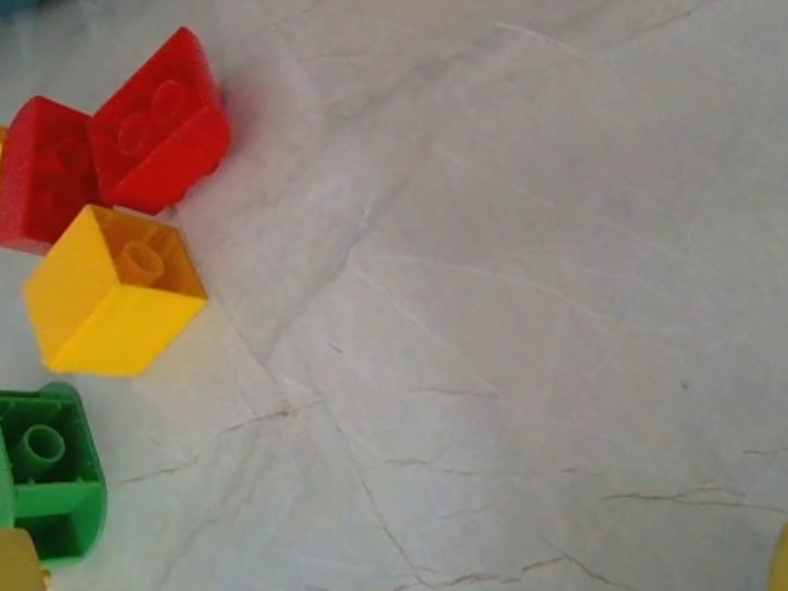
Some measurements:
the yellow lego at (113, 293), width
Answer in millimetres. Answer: 54
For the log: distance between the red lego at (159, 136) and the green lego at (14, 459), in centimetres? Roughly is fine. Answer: 11
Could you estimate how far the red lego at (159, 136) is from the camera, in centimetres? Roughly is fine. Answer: 21
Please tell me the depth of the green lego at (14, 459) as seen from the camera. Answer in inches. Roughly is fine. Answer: 9
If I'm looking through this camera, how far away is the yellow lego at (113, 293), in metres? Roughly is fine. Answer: 0.20
